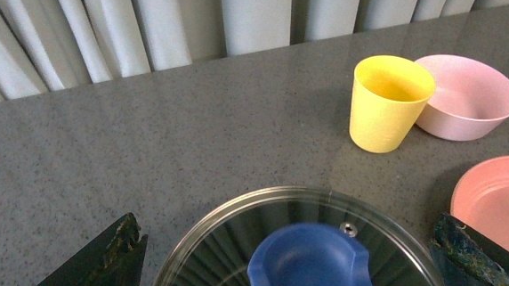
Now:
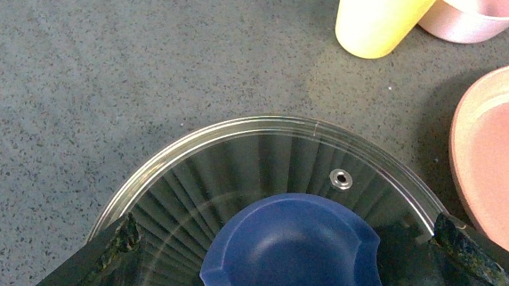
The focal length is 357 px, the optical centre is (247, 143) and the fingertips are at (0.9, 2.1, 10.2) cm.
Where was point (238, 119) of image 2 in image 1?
[269, 189]
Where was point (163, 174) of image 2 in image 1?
[207, 235]
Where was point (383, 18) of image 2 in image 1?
[384, 120]
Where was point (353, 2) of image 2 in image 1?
[360, 109]
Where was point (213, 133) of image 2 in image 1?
[248, 199]
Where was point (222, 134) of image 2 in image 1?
[256, 200]
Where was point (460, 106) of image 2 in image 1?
[457, 188]
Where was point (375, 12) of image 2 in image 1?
[376, 116]
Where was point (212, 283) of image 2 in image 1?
[254, 276]
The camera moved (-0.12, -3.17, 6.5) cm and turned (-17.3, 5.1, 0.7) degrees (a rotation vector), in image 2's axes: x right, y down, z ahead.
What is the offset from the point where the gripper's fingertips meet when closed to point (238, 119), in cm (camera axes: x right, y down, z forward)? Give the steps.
Match in image 1: (269, 189)
Lens distortion: small
Without the rotation = (269, 189) rotated by (17.3, -5.1, -0.7) degrees = (237, 80)
Disparity in y = 80 - 119 = -39 px
Pixels from centre = 80 - 143 = -63 px
Depth = (focal length * move down - pixels from centre * move ahead) / disparity = (357 * (-3.17) - (-63) * 6.5) / (-39) = (-1131.69 - (-409.5)) / (-39) = -722.19 / (-39) = 18.5 cm
Right of the camera = (x - centre x) * depth / focal length = (238 - 247) * 18.5 / 357 = -0.5 cm
Down from the camera = (y - centre y) * depth / focal length = (119 - 143) * 18.5 / 357 = -1.2 cm
Offset = (right, down, depth) - fingertips = (-0.5, -1.2, 18.5) - (0.9, 2.1, 10.2) = (-1.4, -3.3, 8.3) cm
If I closed now, would that point be between the fingertips? no
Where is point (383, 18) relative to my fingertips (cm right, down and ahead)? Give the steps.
Match in image 1: (384, 120)
Lens distortion: small
Without the rotation = (384, 120) rotated by (17.3, -5.1, -0.7) degrees = (355, 7)
Disparity in x = 355 - 383 = -28 px
Pixels from centre = 355 - 247 = 108 px
Depth = (focal length * move right - pixels from centre * move ahead) / disparity = (357 * (-0.12) - 108 * 6.5) / (-28) = (-42.84 - 702) / (-28) = -744.84 / (-28) = 26.6 cm
Right of the camera: about 10.3 cm
Down from the camera: about -9.4 cm
Offset = (right, down, depth) - fingertips = (10.3, -9.4, 26.6) - (0.9, 2.1, 10.2) = (9.4, -11.5, 16.4) cm
If I closed now, would that point be between the fingertips? no
